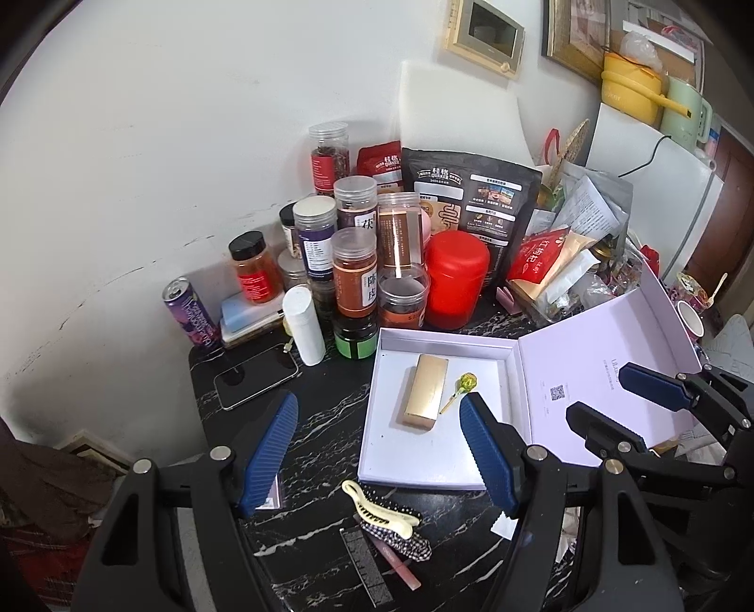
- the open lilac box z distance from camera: 35.9cm
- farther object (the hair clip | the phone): the phone
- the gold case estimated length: 10.5cm
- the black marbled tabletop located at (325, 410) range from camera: 40.6cm
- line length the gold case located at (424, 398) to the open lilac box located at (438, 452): 8.0cm
